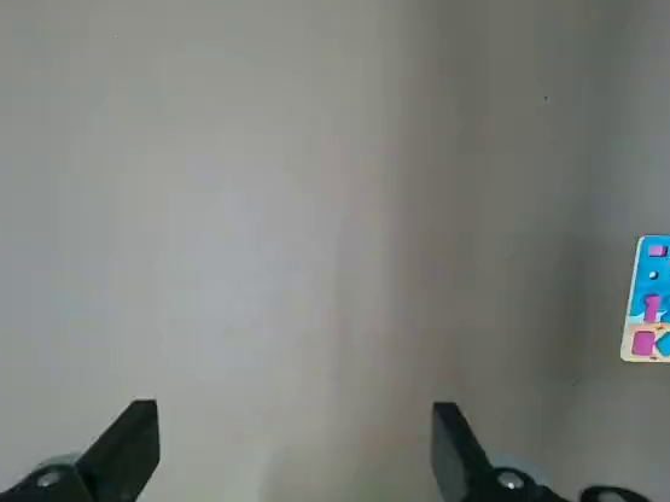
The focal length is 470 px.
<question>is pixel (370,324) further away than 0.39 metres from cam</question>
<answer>yep</answer>
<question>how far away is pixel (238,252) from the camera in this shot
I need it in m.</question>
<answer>about 0.62 metres</answer>
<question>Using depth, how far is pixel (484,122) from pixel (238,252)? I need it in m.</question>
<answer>about 0.36 metres</answer>
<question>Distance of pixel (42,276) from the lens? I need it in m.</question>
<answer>about 0.63 metres</answer>
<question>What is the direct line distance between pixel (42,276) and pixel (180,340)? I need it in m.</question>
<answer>about 0.21 metres</answer>
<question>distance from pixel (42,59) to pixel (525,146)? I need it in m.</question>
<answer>about 0.62 metres</answer>
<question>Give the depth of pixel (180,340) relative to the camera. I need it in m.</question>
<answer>about 0.65 metres</answer>
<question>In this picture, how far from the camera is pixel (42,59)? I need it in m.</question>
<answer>about 0.58 metres</answer>
